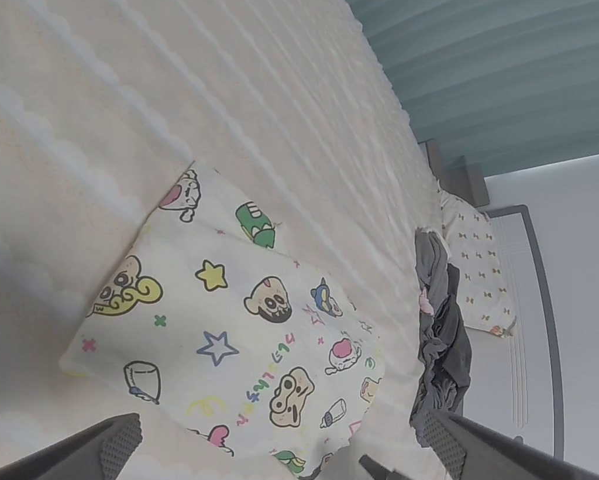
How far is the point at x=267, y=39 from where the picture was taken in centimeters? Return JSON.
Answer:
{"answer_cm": 41.0}
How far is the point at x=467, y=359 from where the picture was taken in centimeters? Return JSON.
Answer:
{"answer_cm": 76.9}
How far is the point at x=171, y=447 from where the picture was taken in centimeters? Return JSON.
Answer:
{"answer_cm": 17.0}
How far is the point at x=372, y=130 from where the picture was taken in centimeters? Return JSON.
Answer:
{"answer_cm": 71.8}
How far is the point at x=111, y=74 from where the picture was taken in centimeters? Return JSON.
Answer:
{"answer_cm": 19.8}
